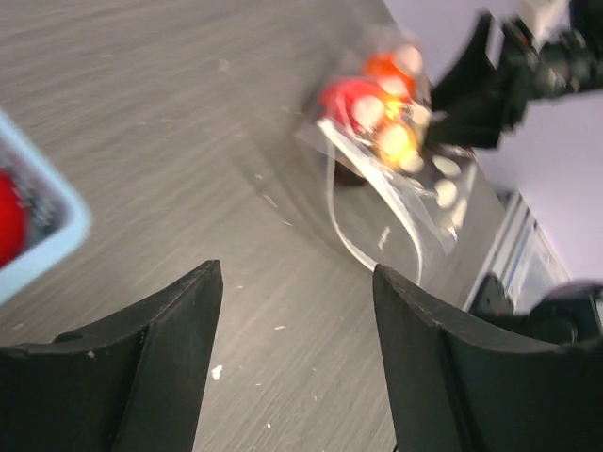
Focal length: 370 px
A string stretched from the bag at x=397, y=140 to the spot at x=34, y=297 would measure 33cm.
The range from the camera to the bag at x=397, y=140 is 37cm.
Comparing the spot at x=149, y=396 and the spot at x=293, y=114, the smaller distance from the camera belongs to the spot at x=149, y=396.
